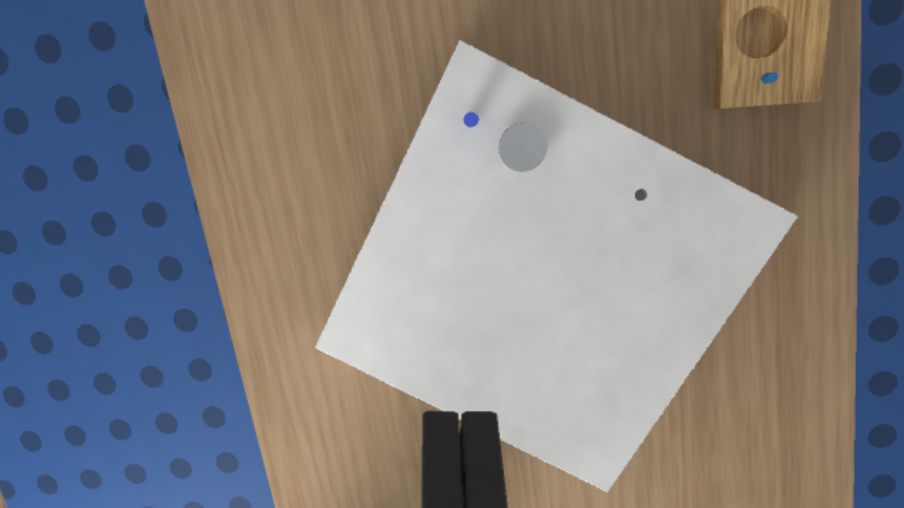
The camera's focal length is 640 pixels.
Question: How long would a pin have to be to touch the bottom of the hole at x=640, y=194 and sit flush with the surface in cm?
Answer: 0.9

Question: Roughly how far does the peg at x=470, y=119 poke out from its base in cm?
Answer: 3.9

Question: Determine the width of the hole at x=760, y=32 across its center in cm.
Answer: 2.7

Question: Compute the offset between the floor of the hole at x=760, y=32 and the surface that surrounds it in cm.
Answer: 0.9

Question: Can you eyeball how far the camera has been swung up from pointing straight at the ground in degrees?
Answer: 12

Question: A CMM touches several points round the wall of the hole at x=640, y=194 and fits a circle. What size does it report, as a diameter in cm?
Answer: 0.7

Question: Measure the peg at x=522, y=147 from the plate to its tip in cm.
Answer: 0.7

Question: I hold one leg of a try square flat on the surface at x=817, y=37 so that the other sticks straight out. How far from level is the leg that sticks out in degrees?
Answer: 90

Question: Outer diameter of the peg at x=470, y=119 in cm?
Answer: 0.7

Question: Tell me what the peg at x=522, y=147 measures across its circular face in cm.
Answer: 2.6

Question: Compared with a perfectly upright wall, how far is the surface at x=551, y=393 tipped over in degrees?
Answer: 90

